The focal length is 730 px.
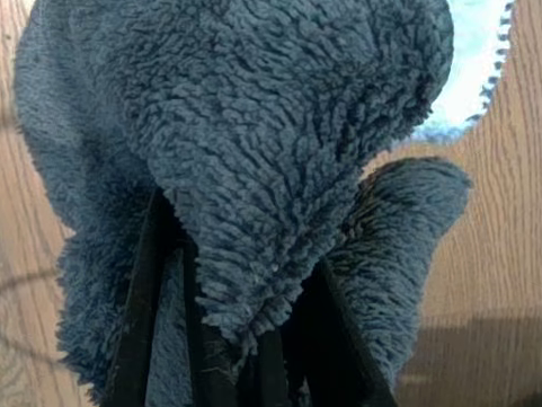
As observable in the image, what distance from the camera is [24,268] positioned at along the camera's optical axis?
1.646 ft

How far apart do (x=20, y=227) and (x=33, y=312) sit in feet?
0.225

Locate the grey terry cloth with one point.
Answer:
(225, 46)

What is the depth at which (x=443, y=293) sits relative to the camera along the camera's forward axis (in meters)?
0.548

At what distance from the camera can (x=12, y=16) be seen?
43.9 cm

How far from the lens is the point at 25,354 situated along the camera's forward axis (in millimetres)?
527

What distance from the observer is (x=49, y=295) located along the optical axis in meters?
0.511

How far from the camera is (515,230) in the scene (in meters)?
0.534

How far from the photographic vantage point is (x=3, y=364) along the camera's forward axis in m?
0.528

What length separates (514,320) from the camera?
1.843 feet

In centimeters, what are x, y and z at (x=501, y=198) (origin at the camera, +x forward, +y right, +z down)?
(52.4, 15.2, -0.3)

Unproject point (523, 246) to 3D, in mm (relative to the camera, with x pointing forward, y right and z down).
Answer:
(539, 171, 30)
